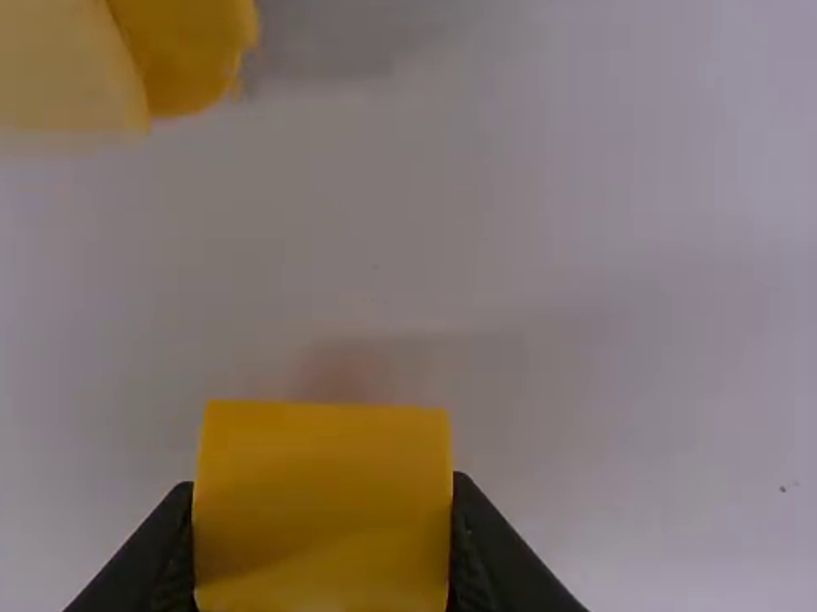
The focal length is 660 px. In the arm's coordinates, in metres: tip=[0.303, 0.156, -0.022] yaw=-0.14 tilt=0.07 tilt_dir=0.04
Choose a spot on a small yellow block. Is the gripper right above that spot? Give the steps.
Small yellow block: at (322, 475)
Spot straight below the gripper: (318, 513)
Error right in the picture ≈ 0.001 m
Error up in the picture ≈ 0.016 m
Picture right, in the arm's axes = (cos(yaw), sin(yaw)) = (cos(-0.14), sin(-0.14)) = (0.990, -0.140)
Picture up, in the arm's axes = (-sin(yaw), cos(yaw)) = (0.140, 0.990)
Move = error right × picture right + error up × picture up = 0.001 × (0.990, -0.140) + 0.016 × (0.140, 0.990) = (0.003, 0.016) m
New position = tip + move = (0.303, 0.156) + (0.003, 0.016) = (0.306, 0.172) m
Length of the move = √(0.003² + 0.016²) = 0.016 m
Lined up (within 0.02 m)? 0.016 < 0.02, so yes
